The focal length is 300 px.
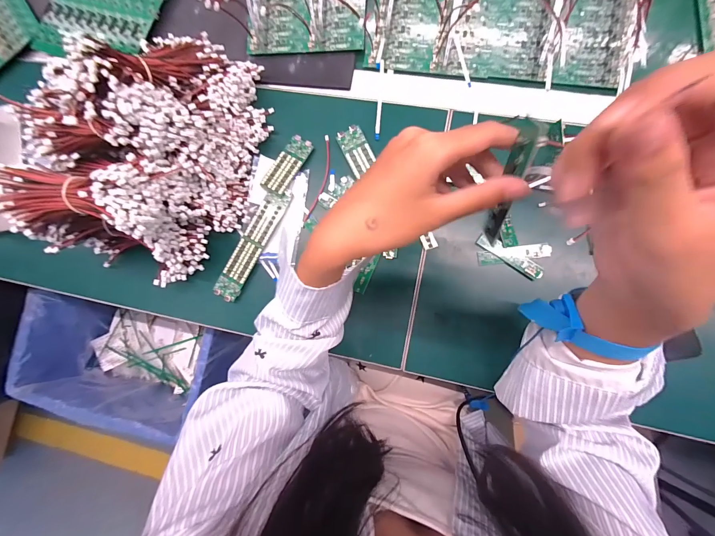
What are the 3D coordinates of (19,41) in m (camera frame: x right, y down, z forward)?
(-0.512, -0.343, 0.459)

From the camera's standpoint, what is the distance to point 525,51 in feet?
1.277

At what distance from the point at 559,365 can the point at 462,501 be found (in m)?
0.151

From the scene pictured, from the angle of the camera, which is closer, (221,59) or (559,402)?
(559,402)

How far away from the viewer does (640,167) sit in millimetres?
111

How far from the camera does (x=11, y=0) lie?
0.474m

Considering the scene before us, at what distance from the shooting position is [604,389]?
231 mm

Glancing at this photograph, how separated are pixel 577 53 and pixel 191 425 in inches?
23.17

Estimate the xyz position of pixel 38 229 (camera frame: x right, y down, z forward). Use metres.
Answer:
(-0.339, -0.041, 0.322)

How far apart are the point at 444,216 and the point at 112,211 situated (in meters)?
0.311

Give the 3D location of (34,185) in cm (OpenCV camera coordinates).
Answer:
(-33.3, -8.5, 31.3)

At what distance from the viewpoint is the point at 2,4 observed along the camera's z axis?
18.55 inches

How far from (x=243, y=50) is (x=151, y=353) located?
26.38 inches

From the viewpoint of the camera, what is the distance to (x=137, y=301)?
414mm

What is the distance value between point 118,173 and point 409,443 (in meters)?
0.478

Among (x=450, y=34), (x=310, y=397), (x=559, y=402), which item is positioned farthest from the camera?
(x=450, y=34)

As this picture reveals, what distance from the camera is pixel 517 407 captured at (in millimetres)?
283

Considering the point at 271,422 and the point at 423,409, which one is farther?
the point at 423,409

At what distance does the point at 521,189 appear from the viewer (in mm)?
171

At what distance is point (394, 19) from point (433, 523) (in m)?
0.572

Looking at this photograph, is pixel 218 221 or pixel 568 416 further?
pixel 218 221

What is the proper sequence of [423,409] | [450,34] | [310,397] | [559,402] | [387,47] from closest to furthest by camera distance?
[559,402], [310,397], [450,34], [387,47], [423,409]

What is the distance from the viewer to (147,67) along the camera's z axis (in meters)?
0.346
